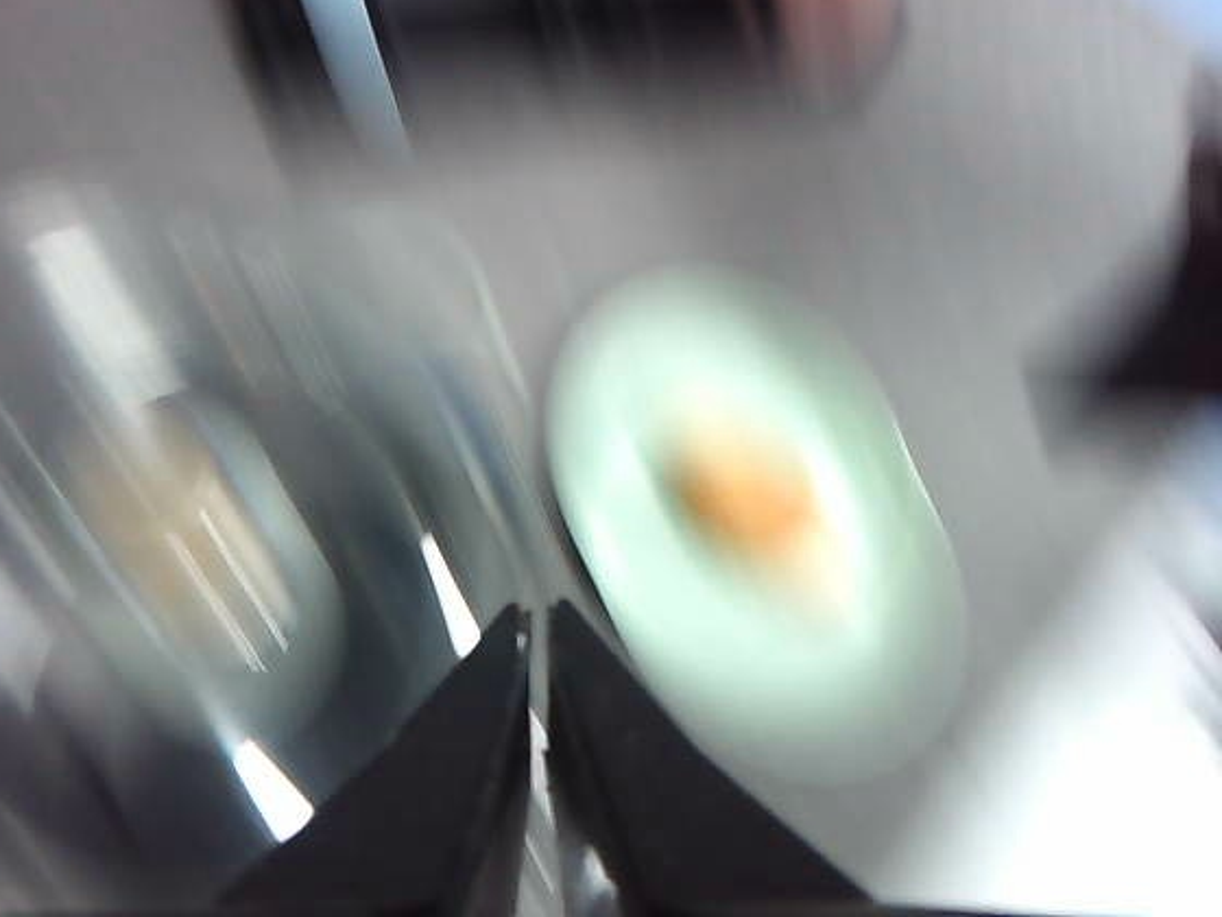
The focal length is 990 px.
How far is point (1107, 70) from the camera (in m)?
0.791
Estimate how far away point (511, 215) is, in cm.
60.6
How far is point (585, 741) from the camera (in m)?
0.090
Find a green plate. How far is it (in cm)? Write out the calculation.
Location: (788, 693)
Edge pixels: (646, 279), (865, 776)
Size in pixels = √((865 − 646)² + (776 − 279)²) = 543 px
Real size ≈ 30.0 cm
Distance = focal length × real size ÷ size in pixels = 990 × 30.0 ÷ 543 = 54.7 cm
